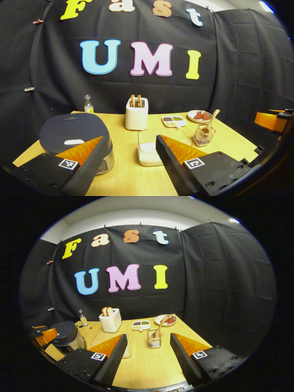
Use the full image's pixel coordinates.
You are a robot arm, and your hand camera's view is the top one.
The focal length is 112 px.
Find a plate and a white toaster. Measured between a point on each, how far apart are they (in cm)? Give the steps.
Plate: pixel (192, 115), depth ≈ 71.5 cm
White toaster: pixel (137, 113), depth ≈ 56.0 cm
Difference across the image ≈ 43.1 cm
Depth difference = 71.5 − 56.0 = 15.5 cm
Distance = √(difference across the image² + depth difference²) = √(43.1² + 15.5²) = 45.8 cm
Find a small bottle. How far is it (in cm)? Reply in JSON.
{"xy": [88, 105], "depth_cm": 69.9}
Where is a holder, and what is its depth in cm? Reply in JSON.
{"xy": [204, 134], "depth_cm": 35.5}
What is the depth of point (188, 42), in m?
0.79
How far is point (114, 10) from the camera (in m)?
0.76
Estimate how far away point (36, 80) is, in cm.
73.8
